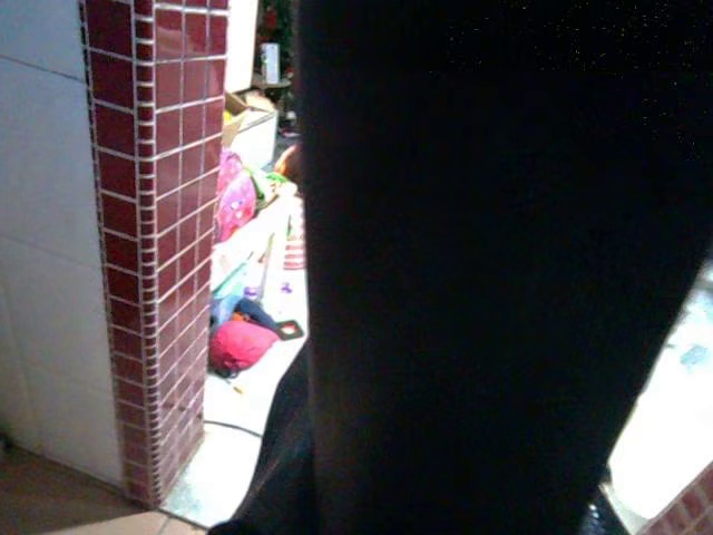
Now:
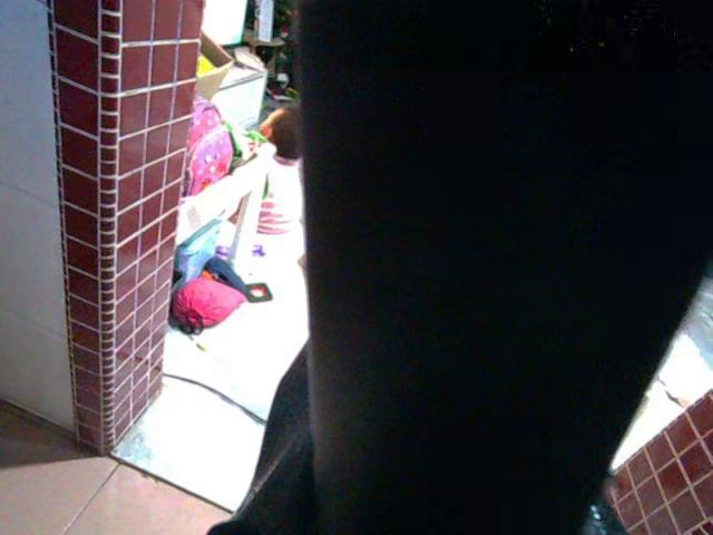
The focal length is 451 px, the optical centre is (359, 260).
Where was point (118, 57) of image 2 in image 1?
[153, 123]
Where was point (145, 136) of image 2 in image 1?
[179, 193]
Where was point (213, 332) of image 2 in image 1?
[248, 374]
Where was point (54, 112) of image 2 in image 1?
[94, 180]
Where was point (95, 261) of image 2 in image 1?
[138, 318]
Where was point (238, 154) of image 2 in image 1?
[261, 196]
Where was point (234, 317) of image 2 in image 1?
[268, 356]
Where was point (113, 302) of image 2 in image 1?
[156, 356]
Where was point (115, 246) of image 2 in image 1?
[156, 302]
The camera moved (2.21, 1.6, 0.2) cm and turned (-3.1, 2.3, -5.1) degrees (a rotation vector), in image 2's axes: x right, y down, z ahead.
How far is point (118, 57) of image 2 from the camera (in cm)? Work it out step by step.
In image 1: (153, 123)
Lens distortion: small
Corrected for the turn = (153, 123) rotated by (3.1, -2.3, 5.1) degrees = (141, 74)
Parallax in x = 141 - 118 = 23 px
Pixels from centre = 141 - 359 = -218 px
Depth = (focal length * move right - pixels from centre * move ahead) / parallax = (451 * 2.21 - (-218) * 0.2) / 23 = (996.71 - (-43.6)) / 23 = 1040.31 / 23 = 45.2 cm
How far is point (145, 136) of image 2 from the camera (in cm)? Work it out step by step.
In image 1: (179, 193)
Lens distortion: small
Corrected for the turn = (179, 193) rotated by (3.1, -2.3, 5.1) degrees = (164, 149)
Parallax in x = 164 - 145 = 19 px
Pixels from centre = 164 - 359 = -195 px
Depth = (focal length * move right - pixels from centre * move ahead) / parallax = (451 * 2.21 - (-195) * 0.2) / 19 = (996.71 - (-39)) / 19 = 1035.71 / 19 = 54.5 cm
